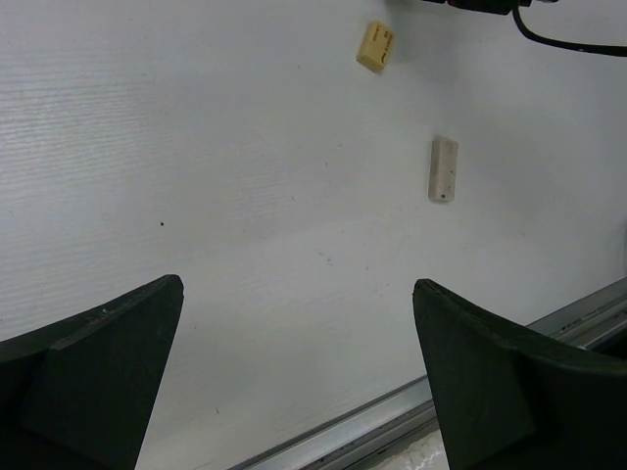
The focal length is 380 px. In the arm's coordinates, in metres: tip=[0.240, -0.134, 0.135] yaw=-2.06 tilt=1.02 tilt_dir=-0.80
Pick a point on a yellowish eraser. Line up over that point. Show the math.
Yellowish eraser: at (375, 49)
Where the gripper would land: (220, 275)
Gap right in the picture ≈ 0.114 m
Gap up in the picture ≈ 0.178 m
Picture right, in the arm's axes = (cos(yaw), sin(yaw)) = (cos(-2.06), sin(-2.06)) = (-0.470, -0.883)
Picture up, in the arm's axes = (-sin(yaw), cos(yaw)) = (0.883, -0.470)
Move = gap right × picture right + gap up × picture up = 0.114 × (-0.470, -0.883) + 0.178 × (0.883, -0.470) = (0.104, -0.184) m
New position = tip + move = (0.240, -0.134) + (0.104, -0.184) = (0.344, -0.318) m
Distance to move = √(0.104² + (-0.184)²) = 0.211 m
Lined up before the move (within 0.02 m)? 0.211 ≥ 0.02, so no
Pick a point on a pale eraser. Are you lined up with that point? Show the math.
Pale eraser: at (445, 147)
Where the gripper would land: (220, 275)
Gap right in the picture ≈ 0.187 m
Gap up in the picture ≈ 0.110 m
Picture right, in the arm's axes = (cos(yaw), sin(yaw)) = (cos(-2.06), sin(-2.06)) = (-0.470, -0.883)
Picture up, in the arm's axes = (-sin(yaw), cos(yaw)) = (0.883, -0.470)
Move = gap right × picture right + gap up × picture up = 0.187 × (-0.470, -0.883) + 0.110 × (0.883, -0.470) = (0.009, -0.217) m
New position = tip + move = (0.240, -0.134) + (0.009, -0.217) = (0.249, -0.351) m
Distance to move = √(0.009² + (-0.217)²) = 0.217 m
Lined up (within 0.02 m)? 0.217 ≥ 0.02, so no
